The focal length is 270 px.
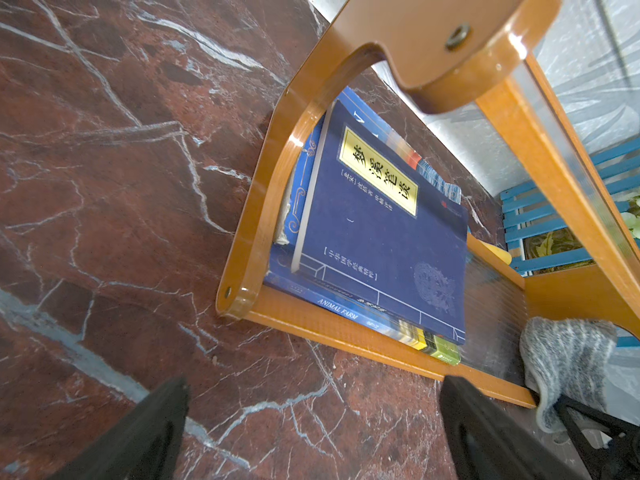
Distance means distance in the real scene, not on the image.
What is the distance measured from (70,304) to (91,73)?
12.8cm

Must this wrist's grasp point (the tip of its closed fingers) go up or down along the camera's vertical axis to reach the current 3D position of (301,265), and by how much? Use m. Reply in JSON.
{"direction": "up", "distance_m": 0.036}

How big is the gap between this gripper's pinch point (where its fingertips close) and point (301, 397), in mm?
98

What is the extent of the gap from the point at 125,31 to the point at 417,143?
36.7cm

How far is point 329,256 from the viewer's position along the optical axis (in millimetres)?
168

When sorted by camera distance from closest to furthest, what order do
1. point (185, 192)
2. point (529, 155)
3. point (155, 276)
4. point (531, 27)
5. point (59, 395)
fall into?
point (531, 27) < point (529, 155) < point (59, 395) < point (155, 276) < point (185, 192)

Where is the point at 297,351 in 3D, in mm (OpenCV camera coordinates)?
(-16, 72, 187)

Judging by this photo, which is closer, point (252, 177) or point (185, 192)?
point (185, 192)

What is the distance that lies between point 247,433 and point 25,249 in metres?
0.14

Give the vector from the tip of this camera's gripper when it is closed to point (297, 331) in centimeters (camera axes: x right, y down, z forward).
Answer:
(-1.3, 0.4, 7.4)

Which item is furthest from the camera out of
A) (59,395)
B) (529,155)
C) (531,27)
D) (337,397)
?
(337,397)

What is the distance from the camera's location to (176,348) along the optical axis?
0.14 meters

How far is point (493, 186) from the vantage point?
598 millimetres

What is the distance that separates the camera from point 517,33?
63 millimetres

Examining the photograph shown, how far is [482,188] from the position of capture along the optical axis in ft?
1.82

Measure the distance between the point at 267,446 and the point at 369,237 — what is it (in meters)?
0.14

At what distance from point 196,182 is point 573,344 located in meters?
0.47

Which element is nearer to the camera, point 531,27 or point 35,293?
point 531,27

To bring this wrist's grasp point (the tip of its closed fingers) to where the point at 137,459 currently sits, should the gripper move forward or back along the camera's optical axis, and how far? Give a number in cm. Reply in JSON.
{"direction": "back", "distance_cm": 2.6}

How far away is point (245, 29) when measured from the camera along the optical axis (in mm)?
252

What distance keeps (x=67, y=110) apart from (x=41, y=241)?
71 millimetres

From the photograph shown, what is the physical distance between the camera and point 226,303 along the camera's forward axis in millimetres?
141

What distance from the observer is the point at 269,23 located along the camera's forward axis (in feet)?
0.92

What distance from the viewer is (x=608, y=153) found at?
1.618 feet

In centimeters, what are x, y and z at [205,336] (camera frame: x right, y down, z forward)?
(-6.6, 5.2, 15.4)

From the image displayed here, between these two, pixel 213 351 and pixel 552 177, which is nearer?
pixel 552 177

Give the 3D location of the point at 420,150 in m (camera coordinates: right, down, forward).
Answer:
(0.155, -0.130, 0.419)
